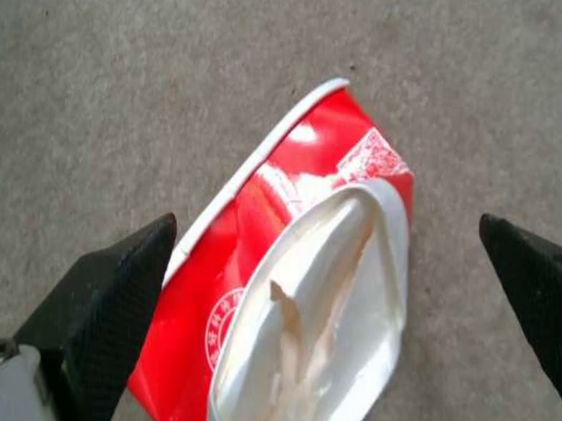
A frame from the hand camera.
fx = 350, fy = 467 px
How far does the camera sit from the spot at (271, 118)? About 19.7 cm.
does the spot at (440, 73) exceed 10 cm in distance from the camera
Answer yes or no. Yes.
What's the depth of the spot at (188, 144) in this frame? About 19.6 cm.
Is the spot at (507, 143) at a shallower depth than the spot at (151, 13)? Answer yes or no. Yes.
